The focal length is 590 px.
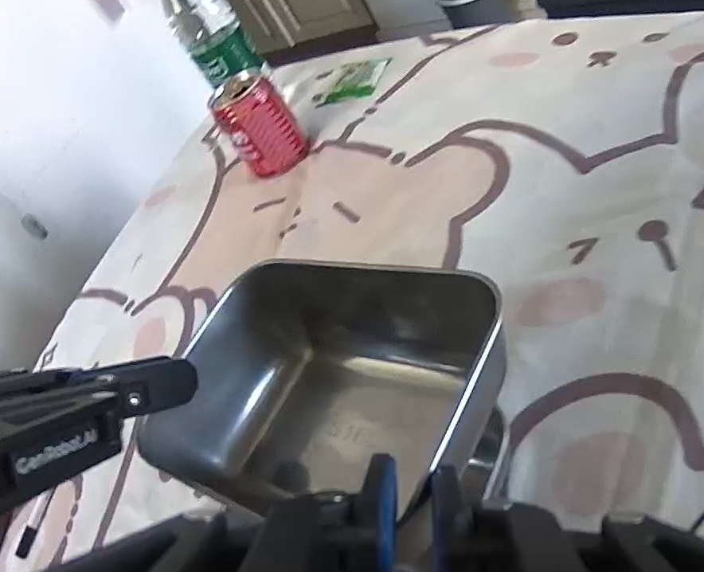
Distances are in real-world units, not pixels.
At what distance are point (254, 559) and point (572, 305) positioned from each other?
283mm

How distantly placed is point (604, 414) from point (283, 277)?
0.17 m

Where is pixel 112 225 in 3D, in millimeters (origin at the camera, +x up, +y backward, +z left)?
(124, -1088, 467)

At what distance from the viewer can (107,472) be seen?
421 mm

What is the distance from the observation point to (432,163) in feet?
1.51

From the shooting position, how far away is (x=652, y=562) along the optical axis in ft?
0.21

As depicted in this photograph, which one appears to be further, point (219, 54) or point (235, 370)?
point (219, 54)

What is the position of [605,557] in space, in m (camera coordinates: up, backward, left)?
(-0.039, -0.075, -0.037)

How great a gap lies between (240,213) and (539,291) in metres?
0.31

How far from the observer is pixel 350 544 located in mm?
88

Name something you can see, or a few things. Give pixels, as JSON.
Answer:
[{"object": "square steel tray", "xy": [335, 374]}]

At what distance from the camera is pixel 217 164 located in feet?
2.09

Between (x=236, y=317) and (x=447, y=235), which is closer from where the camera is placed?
(x=236, y=317)

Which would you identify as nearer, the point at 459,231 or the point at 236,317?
the point at 236,317

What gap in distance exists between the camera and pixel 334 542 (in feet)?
0.29

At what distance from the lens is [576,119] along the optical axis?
418 mm

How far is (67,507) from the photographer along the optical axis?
0.42 meters

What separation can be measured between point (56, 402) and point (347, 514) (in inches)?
4.46
